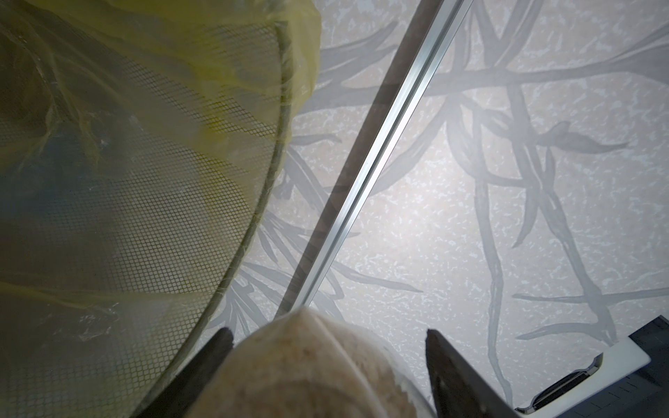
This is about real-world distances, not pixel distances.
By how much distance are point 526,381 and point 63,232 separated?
0.79 metres

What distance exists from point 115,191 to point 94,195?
17 millimetres

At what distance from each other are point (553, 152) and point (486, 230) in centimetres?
13.7

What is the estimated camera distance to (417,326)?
19.71 inches

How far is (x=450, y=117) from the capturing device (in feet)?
1.10

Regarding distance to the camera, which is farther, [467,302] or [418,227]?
[467,302]

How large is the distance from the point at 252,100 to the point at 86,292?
0.622ft

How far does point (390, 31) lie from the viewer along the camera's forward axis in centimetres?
30.4

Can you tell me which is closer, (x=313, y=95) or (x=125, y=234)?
(x=125, y=234)

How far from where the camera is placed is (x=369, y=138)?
363 mm

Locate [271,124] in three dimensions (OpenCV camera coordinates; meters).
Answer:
(-0.050, -0.063, 0.191)

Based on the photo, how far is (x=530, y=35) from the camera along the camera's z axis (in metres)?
0.28

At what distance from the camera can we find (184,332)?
19.7 centimetres

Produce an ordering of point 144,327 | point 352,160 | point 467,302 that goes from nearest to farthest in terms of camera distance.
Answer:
point 144,327
point 352,160
point 467,302

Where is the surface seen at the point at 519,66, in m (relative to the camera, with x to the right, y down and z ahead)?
(0.238, -0.169, 0.299)

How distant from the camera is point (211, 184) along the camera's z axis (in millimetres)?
226

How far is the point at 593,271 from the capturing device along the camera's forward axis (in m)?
0.39

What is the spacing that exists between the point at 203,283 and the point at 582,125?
0.49m

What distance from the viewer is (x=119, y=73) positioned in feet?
0.59

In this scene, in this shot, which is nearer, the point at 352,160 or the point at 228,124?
the point at 228,124

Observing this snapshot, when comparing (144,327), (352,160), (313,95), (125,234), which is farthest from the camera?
(352,160)

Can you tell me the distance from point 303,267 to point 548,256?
0.44m

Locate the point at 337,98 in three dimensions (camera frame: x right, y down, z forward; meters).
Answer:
(0.006, -0.152, 0.348)
